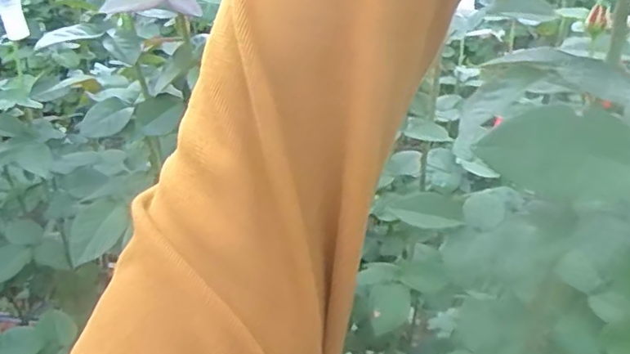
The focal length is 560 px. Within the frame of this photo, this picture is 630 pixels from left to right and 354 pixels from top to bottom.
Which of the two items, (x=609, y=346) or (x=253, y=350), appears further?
(x=609, y=346)

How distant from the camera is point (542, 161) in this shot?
236 mm

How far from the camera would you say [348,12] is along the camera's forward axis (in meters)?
0.15

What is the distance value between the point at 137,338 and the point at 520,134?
0.561ft

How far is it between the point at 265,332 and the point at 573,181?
5.69 inches

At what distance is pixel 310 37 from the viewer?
0.488ft

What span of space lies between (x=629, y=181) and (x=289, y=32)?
6.11 inches

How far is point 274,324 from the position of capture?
0.494 feet

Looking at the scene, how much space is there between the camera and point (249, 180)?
0.15m

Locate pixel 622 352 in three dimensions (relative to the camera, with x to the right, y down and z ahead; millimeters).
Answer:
(152, 87, 314)

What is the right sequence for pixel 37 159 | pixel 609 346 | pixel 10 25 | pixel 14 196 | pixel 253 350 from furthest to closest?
pixel 14 196 > pixel 37 159 > pixel 10 25 > pixel 609 346 > pixel 253 350

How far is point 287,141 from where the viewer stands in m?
0.15

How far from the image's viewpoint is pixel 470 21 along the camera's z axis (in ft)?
1.49

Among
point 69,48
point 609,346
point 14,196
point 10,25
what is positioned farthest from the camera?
point 69,48

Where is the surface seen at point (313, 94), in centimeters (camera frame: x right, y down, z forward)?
(-0.1, -2.2, 15.2)

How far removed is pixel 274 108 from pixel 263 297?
0.164 ft

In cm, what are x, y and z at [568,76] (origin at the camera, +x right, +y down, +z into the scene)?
(11.3, -4.6, 26.7)

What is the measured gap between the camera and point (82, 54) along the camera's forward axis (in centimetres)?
78.6

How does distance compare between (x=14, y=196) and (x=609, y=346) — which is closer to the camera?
(x=609, y=346)

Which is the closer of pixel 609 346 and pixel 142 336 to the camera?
pixel 142 336

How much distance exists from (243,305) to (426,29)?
9.4 centimetres

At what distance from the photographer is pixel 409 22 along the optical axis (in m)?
0.15
